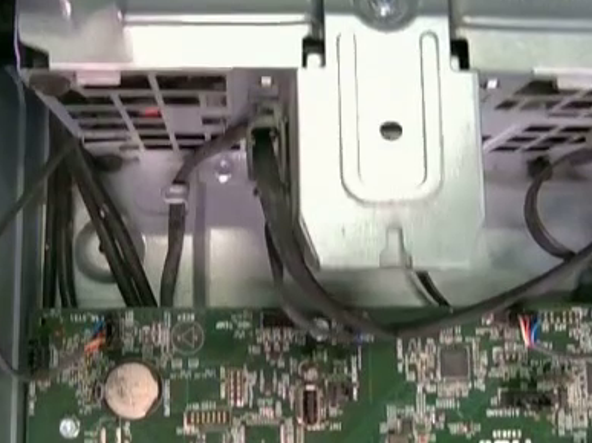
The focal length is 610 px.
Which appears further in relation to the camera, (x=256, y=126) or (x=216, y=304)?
(x=216, y=304)

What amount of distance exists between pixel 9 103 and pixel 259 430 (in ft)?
0.50

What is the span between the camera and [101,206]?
236mm

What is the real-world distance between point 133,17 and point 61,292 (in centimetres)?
12.4

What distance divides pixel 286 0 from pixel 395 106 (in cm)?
4.0

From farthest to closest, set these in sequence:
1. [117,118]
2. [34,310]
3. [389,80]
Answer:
[34,310], [117,118], [389,80]

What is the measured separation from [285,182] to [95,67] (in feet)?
0.19

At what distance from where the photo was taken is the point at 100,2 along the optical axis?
0.14 metres

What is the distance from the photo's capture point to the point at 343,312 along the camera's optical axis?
18.9 centimetres

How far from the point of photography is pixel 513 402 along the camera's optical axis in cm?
23.4

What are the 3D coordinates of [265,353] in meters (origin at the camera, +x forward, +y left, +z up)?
(0.229, 0.012, -0.050)

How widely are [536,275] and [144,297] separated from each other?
0.16 meters

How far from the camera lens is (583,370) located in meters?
0.24

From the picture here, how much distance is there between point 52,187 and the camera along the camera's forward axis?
24.3 centimetres

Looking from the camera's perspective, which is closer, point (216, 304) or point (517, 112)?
point (517, 112)

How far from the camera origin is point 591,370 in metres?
0.24

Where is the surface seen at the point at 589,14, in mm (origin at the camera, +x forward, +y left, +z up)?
(172, -79, 56)

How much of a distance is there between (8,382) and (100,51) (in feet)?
0.41

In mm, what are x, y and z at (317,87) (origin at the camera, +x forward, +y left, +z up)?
(161, -5, 35)

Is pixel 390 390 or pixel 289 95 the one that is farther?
pixel 390 390

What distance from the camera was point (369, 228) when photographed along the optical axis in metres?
0.16

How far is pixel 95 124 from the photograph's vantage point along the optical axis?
0.676 feet

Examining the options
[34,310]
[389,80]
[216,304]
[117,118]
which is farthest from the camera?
[216,304]
